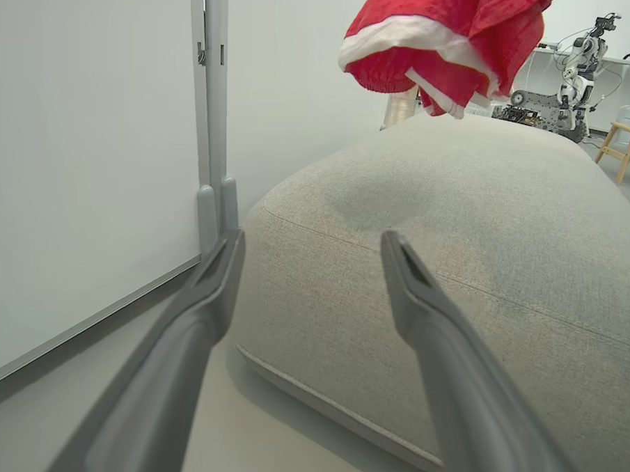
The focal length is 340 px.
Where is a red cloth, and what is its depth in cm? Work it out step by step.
Location: (443, 35)
Edge pixels: (341, 49), (532, 49)
Span in pixels = 532 − 341 = 191 px
Physical span ≈ 16.1 cm
Depth = focal length × physical span / span in pixels = 340 × 16.1 / 191 = 28.7 cm
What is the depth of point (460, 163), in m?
0.543
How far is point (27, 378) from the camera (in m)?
0.526
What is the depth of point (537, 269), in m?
0.334
